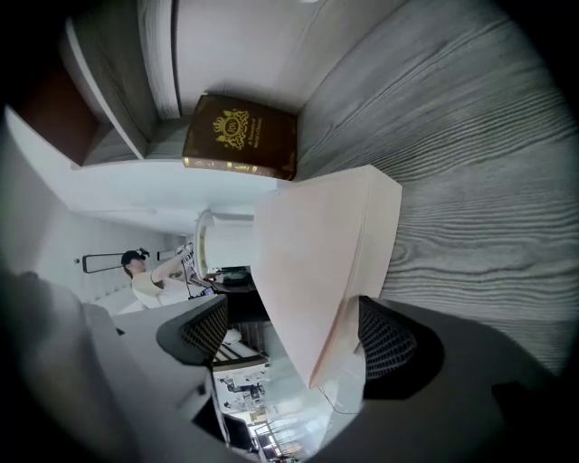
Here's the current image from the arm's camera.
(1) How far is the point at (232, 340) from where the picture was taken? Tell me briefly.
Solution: 80.3 cm or so.
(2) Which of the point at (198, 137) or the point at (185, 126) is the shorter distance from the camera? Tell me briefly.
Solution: It looks like the point at (198, 137) is nearer.
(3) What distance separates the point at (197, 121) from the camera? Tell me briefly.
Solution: Close to 18.2 cm.
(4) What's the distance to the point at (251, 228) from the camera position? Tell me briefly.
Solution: The point at (251, 228) sits about 91.8 cm away.
